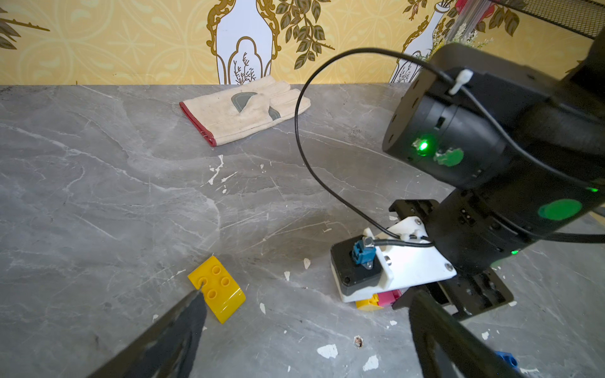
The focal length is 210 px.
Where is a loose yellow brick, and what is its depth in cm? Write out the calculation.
Position in the image: (217, 288)
Opposite edges: (199, 266), (235, 311)
Apparent size = √((235 - 199)² + (311 - 266)²) = 58 px
Physical size ≈ 6.1 cm
Distance = focal length × physical size / apparent size = 210 × 6.1 / 58 = 22.1 cm
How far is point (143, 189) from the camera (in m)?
0.29
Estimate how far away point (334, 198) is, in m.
0.35
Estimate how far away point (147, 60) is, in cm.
42.1
